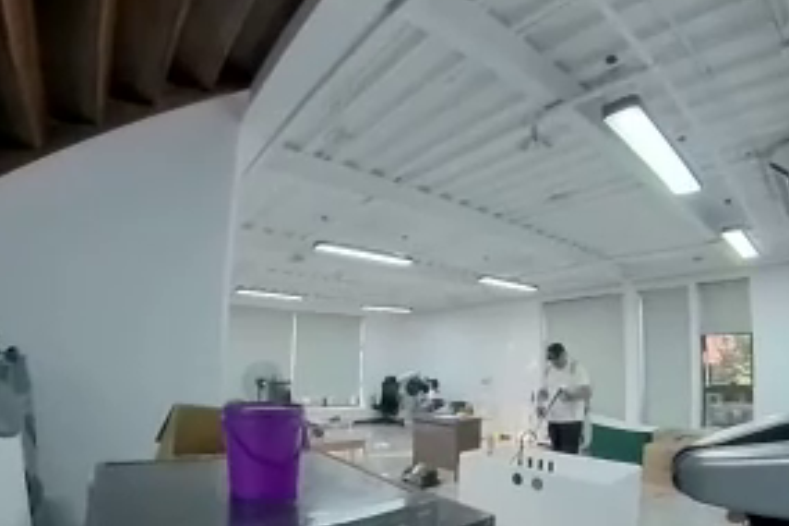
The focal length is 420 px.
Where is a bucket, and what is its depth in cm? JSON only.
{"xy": [267, 436], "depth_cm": 74.0}
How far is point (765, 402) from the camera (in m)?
4.19
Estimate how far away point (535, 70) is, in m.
1.79
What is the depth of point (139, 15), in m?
1.11
